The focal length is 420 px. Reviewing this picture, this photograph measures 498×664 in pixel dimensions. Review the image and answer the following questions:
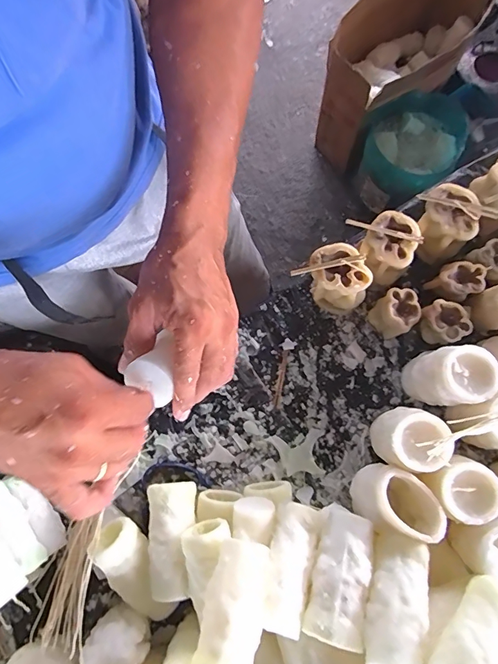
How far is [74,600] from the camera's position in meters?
0.43

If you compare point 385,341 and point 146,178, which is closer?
point 146,178

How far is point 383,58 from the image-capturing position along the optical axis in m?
1.15

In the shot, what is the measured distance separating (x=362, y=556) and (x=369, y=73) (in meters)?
1.16

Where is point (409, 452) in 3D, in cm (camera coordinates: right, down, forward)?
(16.3, 12.2, 42.3)

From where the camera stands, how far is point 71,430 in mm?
248

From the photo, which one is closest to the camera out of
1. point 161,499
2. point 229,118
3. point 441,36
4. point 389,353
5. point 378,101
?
point 229,118

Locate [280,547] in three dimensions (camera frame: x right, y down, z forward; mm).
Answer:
(32, 215, 416)

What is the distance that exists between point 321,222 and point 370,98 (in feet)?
1.19

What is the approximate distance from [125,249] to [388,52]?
3.547 feet

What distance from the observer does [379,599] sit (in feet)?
1.26

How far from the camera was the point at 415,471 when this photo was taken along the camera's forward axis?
1.375 feet

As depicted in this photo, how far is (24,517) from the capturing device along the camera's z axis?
466mm

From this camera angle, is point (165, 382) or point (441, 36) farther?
point (441, 36)

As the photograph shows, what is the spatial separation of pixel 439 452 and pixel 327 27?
4.892 feet

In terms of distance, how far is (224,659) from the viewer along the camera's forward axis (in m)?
0.34

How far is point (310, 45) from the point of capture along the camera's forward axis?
4.559 feet

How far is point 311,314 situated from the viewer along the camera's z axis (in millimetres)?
551

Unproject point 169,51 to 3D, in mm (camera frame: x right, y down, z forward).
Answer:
(-62, -218, 324)

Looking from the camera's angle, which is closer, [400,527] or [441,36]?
[400,527]

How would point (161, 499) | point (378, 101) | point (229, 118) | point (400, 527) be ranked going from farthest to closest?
point (378, 101) → point (161, 499) → point (400, 527) → point (229, 118)

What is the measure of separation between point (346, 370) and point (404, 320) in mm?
99

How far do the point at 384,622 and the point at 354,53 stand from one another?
4.413ft
